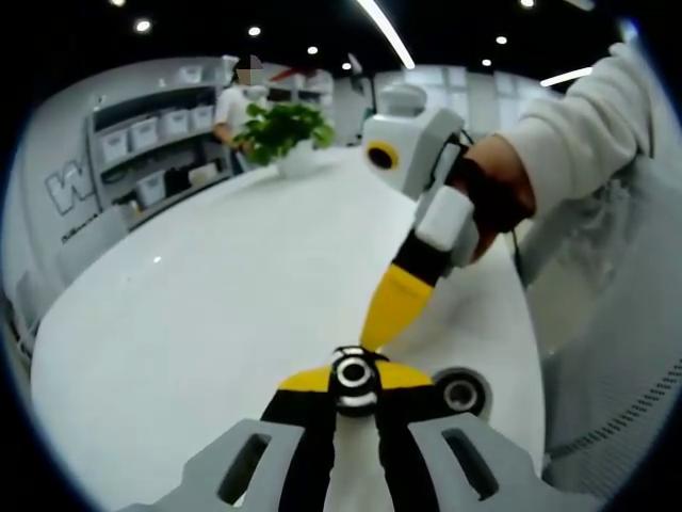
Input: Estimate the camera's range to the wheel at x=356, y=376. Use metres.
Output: Estimated at 0.119 metres.
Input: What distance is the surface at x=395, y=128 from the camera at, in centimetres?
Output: 13.5 centimetres or so.
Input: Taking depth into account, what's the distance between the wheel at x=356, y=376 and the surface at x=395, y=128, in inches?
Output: They're about 6.3 inches apart.
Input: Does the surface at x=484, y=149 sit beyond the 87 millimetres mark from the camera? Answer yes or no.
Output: yes
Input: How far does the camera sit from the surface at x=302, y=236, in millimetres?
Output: Roughly 327 millimetres.
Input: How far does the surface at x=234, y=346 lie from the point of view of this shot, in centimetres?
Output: I'd estimate 16.5 centimetres.
